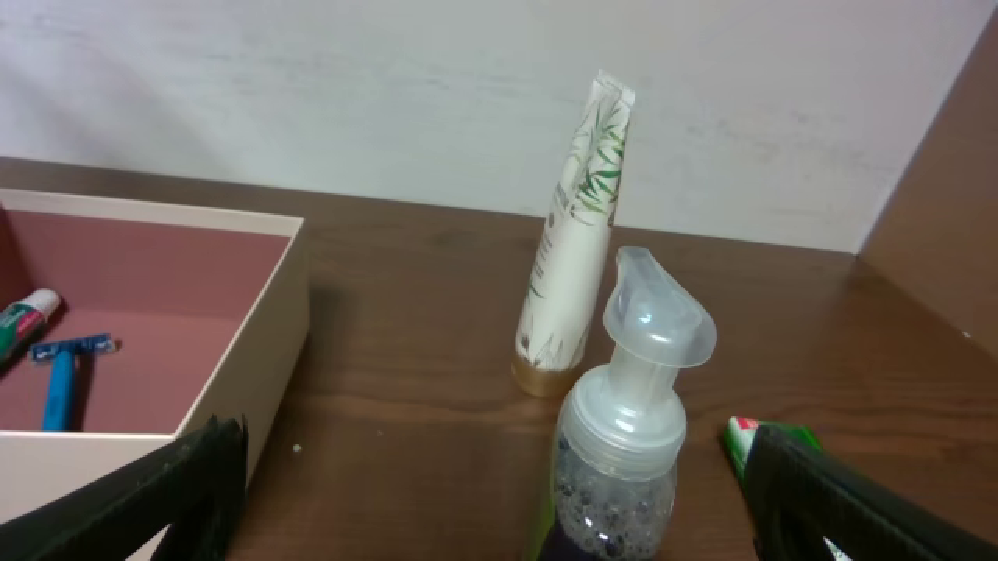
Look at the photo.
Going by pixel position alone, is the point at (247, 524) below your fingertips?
Yep.

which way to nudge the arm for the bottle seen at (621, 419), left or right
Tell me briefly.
Looks like right.

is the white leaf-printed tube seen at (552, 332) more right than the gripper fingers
Yep

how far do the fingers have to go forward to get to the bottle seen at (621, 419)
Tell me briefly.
Still 6.0 cm.

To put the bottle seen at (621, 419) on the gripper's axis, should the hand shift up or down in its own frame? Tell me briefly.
You'd move down.

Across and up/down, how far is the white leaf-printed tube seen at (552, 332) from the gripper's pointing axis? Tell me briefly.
Move 3.6 cm right and 9.6 cm down.

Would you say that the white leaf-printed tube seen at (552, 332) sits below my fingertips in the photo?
Nope.

